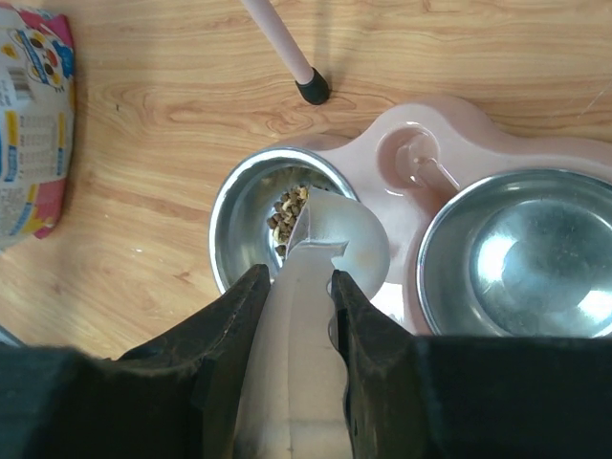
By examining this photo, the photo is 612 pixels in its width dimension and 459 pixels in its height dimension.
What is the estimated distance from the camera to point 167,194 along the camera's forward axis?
1.360 ft

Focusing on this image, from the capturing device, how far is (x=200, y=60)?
376 mm

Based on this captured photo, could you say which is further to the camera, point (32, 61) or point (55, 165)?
point (55, 165)

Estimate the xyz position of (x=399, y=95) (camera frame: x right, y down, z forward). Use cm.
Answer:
(6.3, -9.0, 27.3)

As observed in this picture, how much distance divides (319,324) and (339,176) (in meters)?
0.14

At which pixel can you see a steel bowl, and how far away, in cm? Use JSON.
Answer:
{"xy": [234, 196], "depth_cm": 30.1}

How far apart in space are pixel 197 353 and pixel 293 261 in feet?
0.25

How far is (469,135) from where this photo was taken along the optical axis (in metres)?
0.20

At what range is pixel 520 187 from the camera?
19.9 cm

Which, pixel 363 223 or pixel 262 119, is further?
pixel 262 119

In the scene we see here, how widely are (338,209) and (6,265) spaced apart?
667 millimetres

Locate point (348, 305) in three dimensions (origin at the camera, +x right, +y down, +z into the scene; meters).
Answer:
(0.011, 0.019, 0.104)

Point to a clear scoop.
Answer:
[345, 240]

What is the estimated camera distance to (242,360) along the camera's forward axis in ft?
0.31

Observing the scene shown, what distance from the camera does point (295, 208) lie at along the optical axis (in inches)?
11.87

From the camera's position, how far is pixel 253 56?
0.34m

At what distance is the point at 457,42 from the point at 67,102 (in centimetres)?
43.4

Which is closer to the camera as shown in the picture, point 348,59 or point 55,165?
point 348,59

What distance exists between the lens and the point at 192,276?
40.2 centimetres
